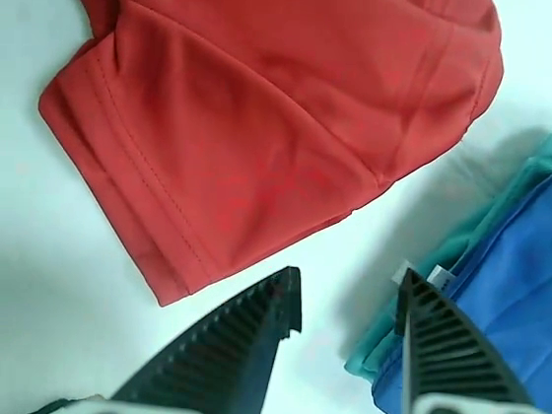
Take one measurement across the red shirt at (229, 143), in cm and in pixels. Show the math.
Real size ~ 17.7 cm
Edges: (62, 143), (453, 143)
Size in pixels = 453 - 62 = 391 px
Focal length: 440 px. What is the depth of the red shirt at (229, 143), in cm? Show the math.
Depth = focal length * real size / size in pixels = 440 * 17.7 / 391 = 19.9 cm
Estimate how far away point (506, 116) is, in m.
0.235
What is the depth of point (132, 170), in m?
0.194
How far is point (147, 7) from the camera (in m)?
0.187
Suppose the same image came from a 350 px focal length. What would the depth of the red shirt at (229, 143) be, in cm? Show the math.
Depth = focal length * real size / size in pixels = 350 * 17.7 / 391 = 15.8 cm
